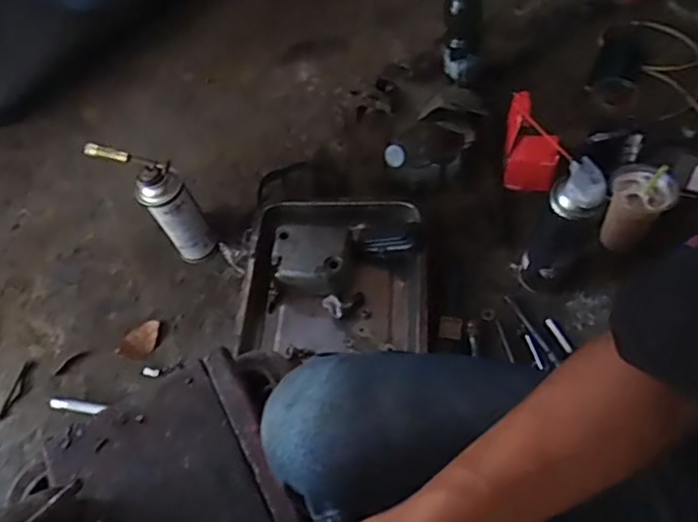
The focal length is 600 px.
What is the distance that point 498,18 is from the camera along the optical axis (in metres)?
1.176

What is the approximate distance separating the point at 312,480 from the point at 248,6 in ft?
4.136

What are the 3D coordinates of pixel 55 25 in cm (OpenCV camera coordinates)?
(-64.5, -51.9, 131.4)

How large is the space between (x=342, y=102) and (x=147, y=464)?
0.800 metres

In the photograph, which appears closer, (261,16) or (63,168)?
(63,168)

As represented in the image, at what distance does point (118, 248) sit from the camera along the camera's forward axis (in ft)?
3.318

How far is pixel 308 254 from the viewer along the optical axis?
87.0cm

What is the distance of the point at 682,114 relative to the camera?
40.15 inches

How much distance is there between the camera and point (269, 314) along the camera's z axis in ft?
2.889

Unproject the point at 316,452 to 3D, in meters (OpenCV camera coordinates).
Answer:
(-0.021, 0.121, 0.376)

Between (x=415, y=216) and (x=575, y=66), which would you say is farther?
(x=575, y=66)

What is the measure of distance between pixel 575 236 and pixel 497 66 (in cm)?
38.0

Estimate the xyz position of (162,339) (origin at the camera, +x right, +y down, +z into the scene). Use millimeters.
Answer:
(-282, 119, 905)

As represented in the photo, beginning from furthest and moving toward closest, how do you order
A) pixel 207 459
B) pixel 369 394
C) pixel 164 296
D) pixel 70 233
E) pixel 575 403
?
pixel 70 233
pixel 164 296
pixel 207 459
pixel 369 394
pixel 575 403

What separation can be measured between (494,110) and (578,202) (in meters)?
0.341

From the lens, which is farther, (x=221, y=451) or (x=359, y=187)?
(x=359, y=187)

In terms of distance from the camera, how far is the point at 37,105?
4.135 ft

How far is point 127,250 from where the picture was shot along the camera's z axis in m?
1.001

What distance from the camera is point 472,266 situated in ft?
3.009

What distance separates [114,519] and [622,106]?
37.92 inches

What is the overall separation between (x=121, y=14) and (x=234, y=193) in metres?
0.640

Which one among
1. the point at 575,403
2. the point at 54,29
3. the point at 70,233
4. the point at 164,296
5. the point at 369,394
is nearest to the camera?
the point at 575,403

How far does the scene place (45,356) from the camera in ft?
2.979
